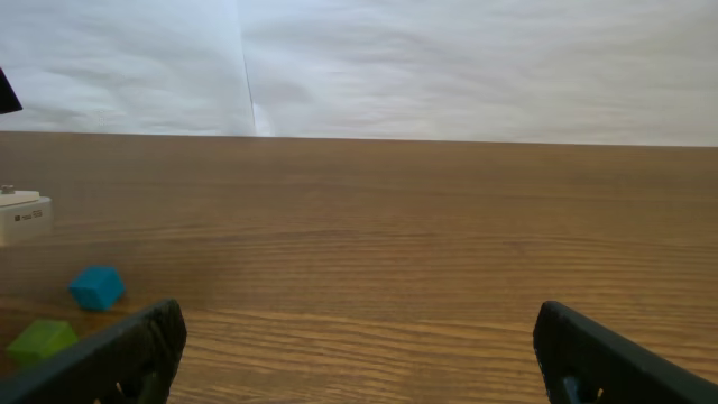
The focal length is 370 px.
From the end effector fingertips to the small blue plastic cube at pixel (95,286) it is 31.0 cm.
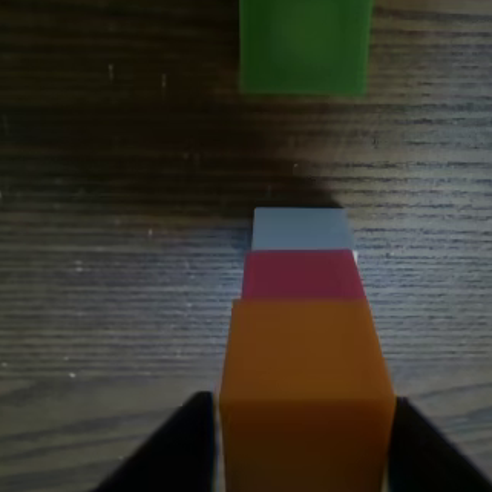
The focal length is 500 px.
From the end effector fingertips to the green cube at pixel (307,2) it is 8.2 cm.
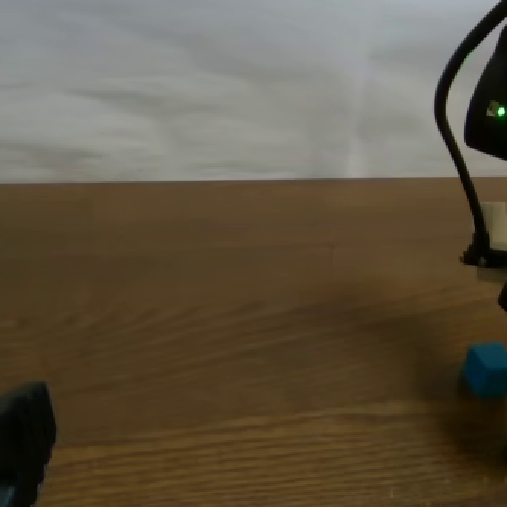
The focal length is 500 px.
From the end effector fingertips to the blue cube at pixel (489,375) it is 28.6 cm.
